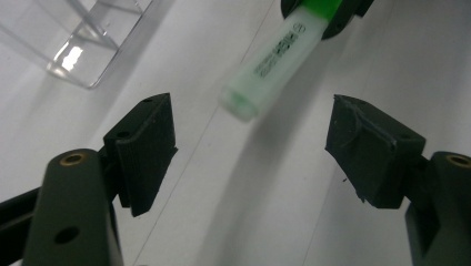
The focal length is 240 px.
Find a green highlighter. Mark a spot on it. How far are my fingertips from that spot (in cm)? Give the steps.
Where the fingertips would meet: pixel (246, 122), depth ≈ 10.8 cm
Green highlighter: pixel (252, 90), depth ≈ 12.2 cm
Forward = object depth - fingertip depth = 12.2 - 10.8 = 1.4 cm
Right of the fingertips ≈ 0.4 cm
Down from the fingertips ≈ -1.7 cm
Straight-line distance = √(forward² + right² + down²) = √(1.4² + 0.4² + (-1.7)²) = 2.2 cm
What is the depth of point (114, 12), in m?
0.224
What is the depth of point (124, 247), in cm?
15.6
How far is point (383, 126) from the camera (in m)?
0.081
